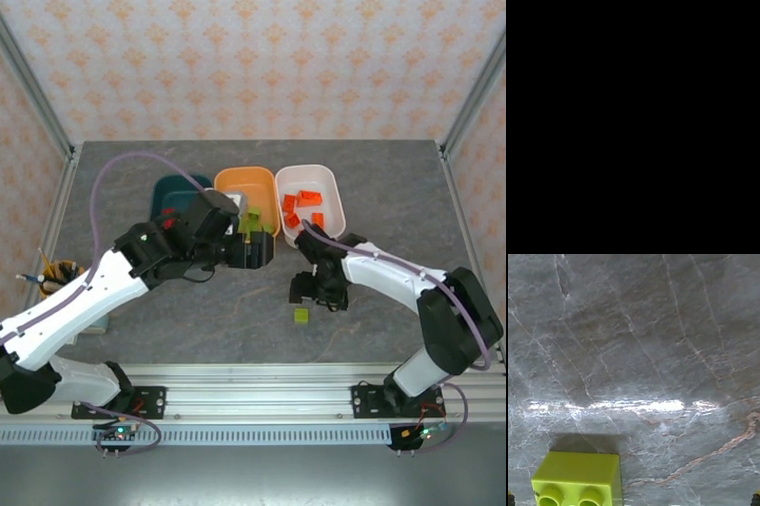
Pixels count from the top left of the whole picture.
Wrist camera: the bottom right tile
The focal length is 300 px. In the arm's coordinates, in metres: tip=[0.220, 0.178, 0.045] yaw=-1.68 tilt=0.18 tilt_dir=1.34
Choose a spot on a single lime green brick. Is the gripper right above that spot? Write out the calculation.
Single lime green brick: at (578, 497)
Where the gripper would land: (645, 444)
Offset right in the picture: about -0.023 m
Offset up in the picture: about -0.013 m
Picture right, in the arm's axes = (cos(yaw), sin(yaw)) = (cos(-1.68), sin(-1.68)) = (-0.109, -0.994)
Picture up, in the arm's axes = (-sin(yaw), cos(yaw)) = (0.994, -0.109)
Move = offset right * picture right + offset up * picture up = -0.023 * (-0.109, -0.994) + (-0.013) * (0.994, -0.109) = (-0.010, 0.024) m
Goal = tip + move = (0.220, 0.178) + (-0.010, 0.024) = (0.210, 0.202) m
Distance to move = sqrt((-0.010)^2 + 0.024^2) = 0.026 m
Lined up (within 0.02 m)? 0.026 >= 0.02, so no
